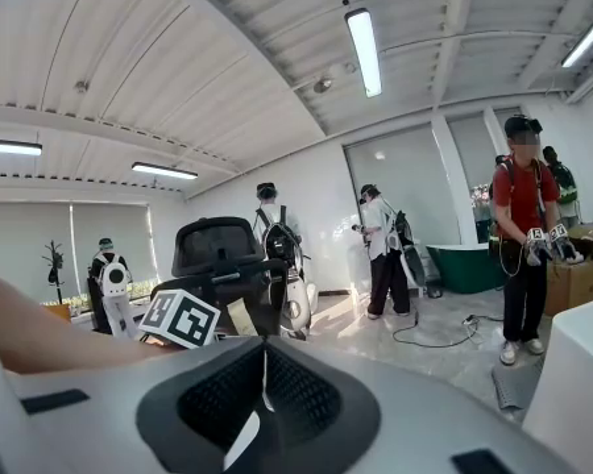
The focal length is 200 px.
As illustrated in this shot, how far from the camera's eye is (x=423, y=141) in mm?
2970

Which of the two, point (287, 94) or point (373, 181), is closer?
point (287, 94)

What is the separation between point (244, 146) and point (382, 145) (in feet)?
8.078

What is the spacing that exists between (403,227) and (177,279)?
7.488 feet

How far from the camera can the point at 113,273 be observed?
1.825 m

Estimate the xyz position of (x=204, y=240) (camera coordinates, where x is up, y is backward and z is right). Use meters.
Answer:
(-0.011, -0.641, -0.315)

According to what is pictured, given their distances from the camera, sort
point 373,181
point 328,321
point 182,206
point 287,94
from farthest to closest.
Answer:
point 182,206, point 373,181, point 328,321, point 287,94

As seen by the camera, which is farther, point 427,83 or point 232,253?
point 427,83

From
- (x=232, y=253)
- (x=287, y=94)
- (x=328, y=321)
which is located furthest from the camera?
(x=328, y=321)

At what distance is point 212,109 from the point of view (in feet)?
7.216

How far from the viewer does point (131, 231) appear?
3353mm

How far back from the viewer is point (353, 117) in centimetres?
311.6

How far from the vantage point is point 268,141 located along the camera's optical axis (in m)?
3.395

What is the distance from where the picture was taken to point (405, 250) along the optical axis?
2185 mm

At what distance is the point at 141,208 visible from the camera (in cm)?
358.9

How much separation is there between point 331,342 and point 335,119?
329.2 cm

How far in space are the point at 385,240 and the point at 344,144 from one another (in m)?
2.113

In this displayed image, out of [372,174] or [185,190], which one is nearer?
[372,174]

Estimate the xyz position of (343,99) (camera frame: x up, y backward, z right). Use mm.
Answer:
(1997, -2579, 722)

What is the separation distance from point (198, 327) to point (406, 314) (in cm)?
256.0

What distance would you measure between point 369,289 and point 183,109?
350.7cm

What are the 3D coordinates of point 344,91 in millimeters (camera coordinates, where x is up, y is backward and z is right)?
(1991, -2393, 703)

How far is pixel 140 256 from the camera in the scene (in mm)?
3451
